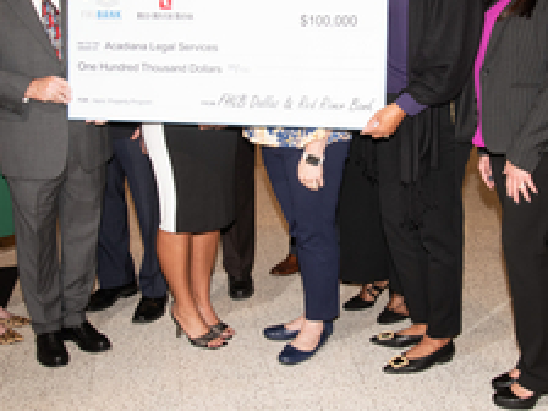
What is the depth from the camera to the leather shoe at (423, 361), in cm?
321.7
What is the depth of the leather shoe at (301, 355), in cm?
335.3
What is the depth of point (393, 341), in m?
3.34
